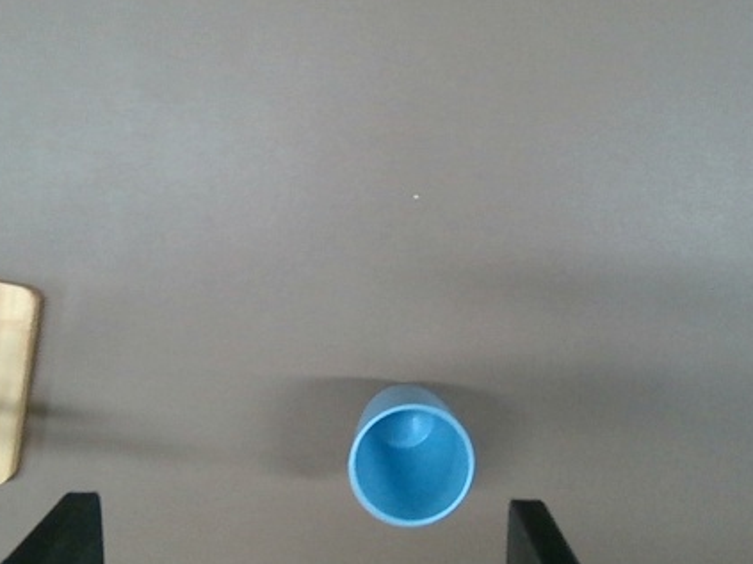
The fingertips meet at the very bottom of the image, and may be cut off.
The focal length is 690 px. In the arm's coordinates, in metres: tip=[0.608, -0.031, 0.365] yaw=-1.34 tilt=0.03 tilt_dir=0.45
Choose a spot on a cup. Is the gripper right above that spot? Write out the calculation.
Cup: at (410, 456)
Going straight down, the gripper lands at: (340, 330)
Gap right in the image ≈ 0.052 m
Gap up in the image ≈ -0.095 m
Image right, in the arm's axes = (cos(yaw), sin(yaw)) = (cos(-1.34), sin(-1.34)) = (0.229, -0.973)
Image up, in the arm's axes = (-sin(yaw), cos(yaw)) = (0.973, 0.229)
Move = gap right × image right + gap up × image up = 0.052 × (0.229, -0.973) + (-0.095) × (0.973, 0.229) = (-0.081, -0.072) m
New position = tip + move = (0.608, -0.031) + (-0.081, -0.072) = (0.527, -0.103) m
Length of the move = √((-0.081)² + (-0.072)²) = 0.108 m
Lined up (within 0.02 m)? 0.108 ≥ 0.02, so no
